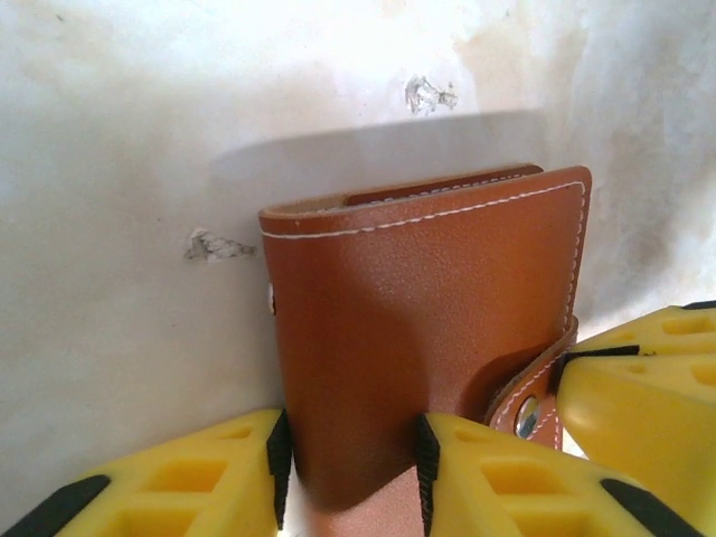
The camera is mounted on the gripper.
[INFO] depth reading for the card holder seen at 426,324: 3.3 inches
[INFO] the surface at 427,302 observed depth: 3.3 inches
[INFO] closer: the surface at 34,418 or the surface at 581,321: the surface at 34,418
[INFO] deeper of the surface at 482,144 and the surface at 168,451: the surface at 482,144
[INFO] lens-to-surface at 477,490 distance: 2.4 inches
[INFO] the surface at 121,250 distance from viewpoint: 2.7 inches
